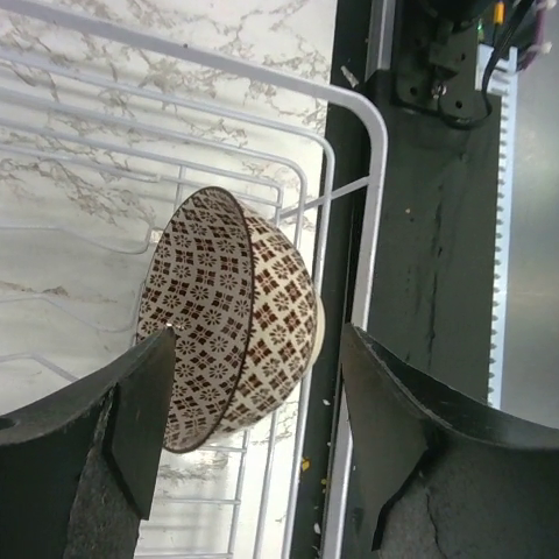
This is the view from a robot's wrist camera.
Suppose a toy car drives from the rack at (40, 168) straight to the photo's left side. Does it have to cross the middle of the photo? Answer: No.
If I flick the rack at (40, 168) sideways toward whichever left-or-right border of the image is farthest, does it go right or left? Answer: Right.
